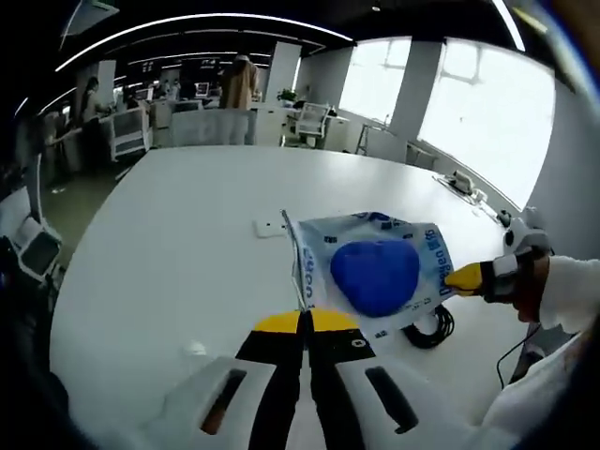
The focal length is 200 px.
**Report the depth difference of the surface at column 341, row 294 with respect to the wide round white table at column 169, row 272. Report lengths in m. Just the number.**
-0.085

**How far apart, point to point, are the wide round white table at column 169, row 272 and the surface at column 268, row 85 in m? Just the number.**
5.883

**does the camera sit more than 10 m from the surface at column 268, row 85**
No

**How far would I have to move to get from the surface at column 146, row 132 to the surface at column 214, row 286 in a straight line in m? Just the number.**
2.326

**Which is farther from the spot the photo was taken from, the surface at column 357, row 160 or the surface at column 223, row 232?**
surface at column 357, row 160

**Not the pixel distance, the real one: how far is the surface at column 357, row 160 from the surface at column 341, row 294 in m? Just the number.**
0.914

